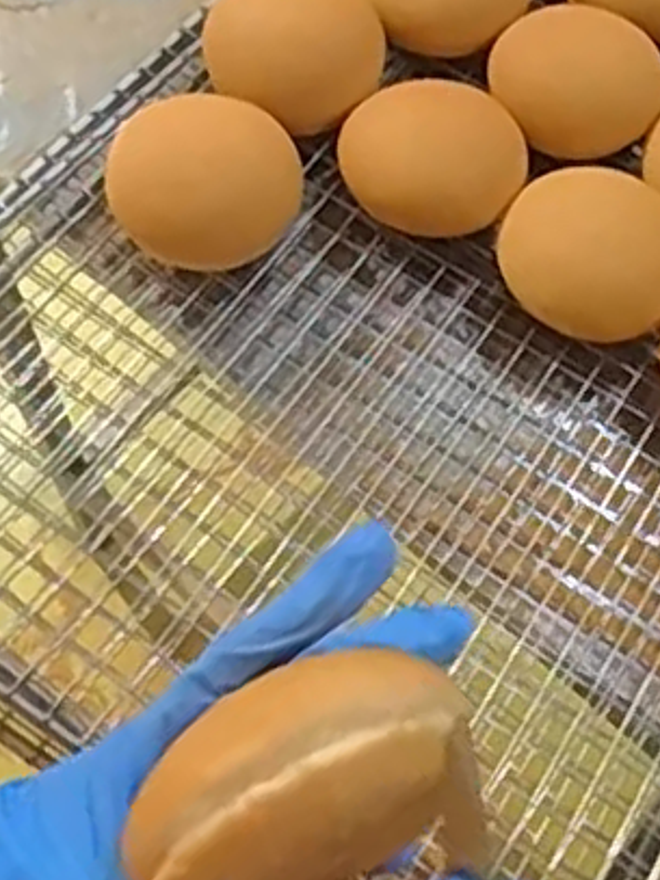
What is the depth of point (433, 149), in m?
0.635
